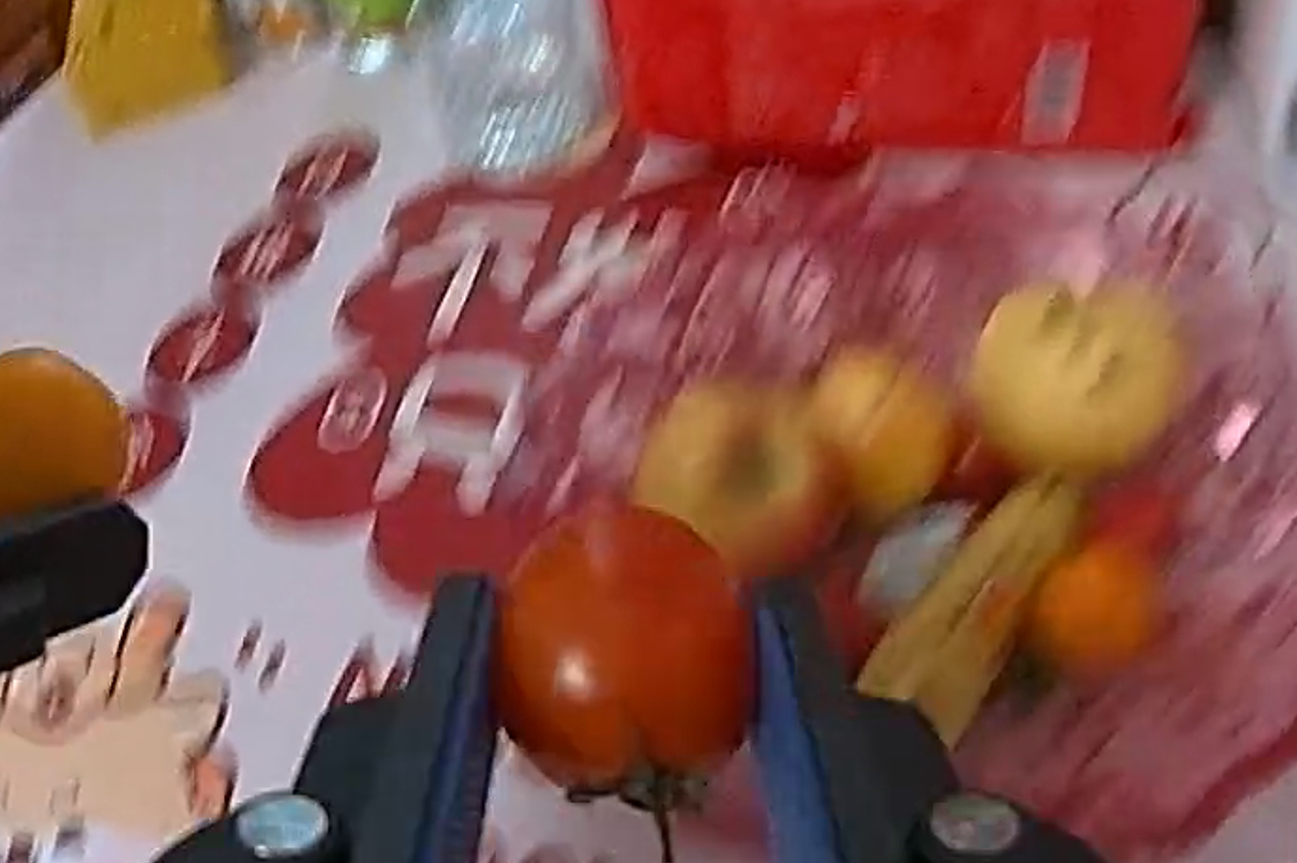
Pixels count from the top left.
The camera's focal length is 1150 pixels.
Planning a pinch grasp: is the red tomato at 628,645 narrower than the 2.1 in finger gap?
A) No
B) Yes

B)

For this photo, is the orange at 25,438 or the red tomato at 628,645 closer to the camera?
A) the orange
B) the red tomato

B)

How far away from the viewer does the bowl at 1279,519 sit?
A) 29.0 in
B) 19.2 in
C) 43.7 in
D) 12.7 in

D)

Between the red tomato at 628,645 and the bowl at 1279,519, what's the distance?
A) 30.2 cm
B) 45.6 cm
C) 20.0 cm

A)

